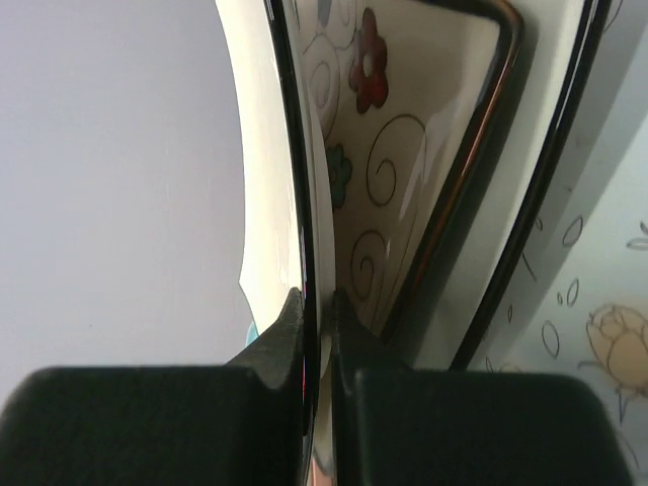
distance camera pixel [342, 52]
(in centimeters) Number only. 18.2
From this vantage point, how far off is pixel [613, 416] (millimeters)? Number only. 95
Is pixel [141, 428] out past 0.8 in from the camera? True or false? True
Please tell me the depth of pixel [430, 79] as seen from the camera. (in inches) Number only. 4.9
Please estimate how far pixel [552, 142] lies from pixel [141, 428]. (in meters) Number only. 0.100
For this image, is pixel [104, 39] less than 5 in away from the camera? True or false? False
